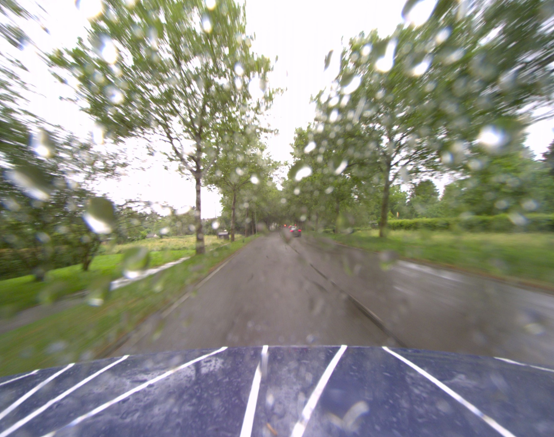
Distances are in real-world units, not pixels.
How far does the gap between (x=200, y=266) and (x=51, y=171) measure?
6.95m

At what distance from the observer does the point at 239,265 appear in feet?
33.6

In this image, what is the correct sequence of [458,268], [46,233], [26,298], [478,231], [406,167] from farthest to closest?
[478,231]
[406,167]
[46,233]
[26,298]
[458,268]

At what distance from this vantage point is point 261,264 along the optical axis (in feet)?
34.2

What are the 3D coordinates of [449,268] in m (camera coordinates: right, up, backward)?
(5.56, -1.65, -7.77)

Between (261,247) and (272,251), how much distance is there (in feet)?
9.85

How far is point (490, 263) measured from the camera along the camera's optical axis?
23.7ft

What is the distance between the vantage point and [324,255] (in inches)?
525

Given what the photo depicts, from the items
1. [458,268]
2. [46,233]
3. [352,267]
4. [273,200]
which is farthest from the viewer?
[273,200]

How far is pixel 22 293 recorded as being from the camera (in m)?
11.2

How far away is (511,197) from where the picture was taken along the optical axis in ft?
91.0

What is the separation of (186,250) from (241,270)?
2615 centimetres

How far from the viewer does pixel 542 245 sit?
55.0 feet

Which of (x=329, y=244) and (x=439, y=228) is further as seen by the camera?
(x=439, y=228)

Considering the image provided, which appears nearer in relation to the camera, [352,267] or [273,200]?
[352,267]

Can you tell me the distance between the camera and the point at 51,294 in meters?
11.1

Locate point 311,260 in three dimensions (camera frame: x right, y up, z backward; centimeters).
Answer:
(168, -211, -1171)

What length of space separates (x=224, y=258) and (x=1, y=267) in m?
18.4

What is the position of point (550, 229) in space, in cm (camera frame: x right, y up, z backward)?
(2318, -98, -2100)

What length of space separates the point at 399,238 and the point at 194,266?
30478mm

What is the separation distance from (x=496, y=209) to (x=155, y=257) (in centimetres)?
4117

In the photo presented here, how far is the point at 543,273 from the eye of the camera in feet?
21.6

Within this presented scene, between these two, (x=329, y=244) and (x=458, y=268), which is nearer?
(x=458, y=268)
